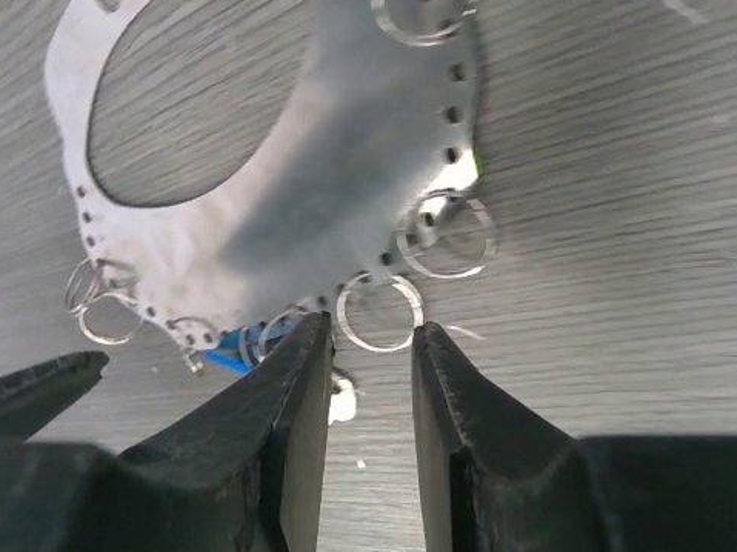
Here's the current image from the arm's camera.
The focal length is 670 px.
* **front-most of point <508, 497>, point <425, 242>:** Point <508, 497>
* **distance camera to point <136, 182>:** 218 mm
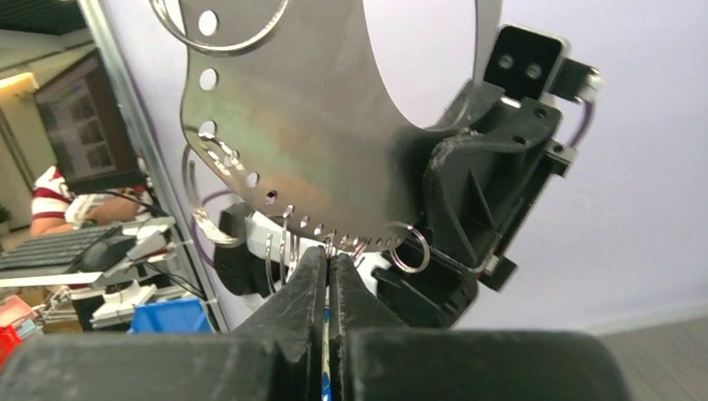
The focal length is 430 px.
* **front-most of point <531, 45>, point <435, 40>:** Point <531, 45>
* **distance camera to point <24, 126>:** 4830 mm
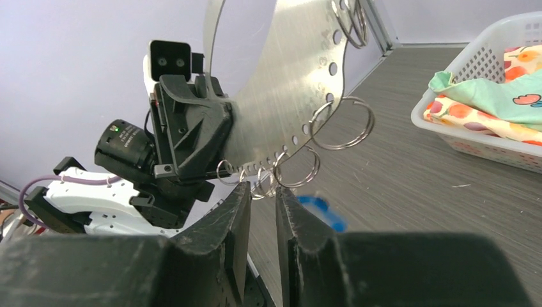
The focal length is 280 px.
* **front-most of point <276, 123>, point <512, 90>:** Point <276, 123>
* **distance camera to point <165, 52>:** 277 mm
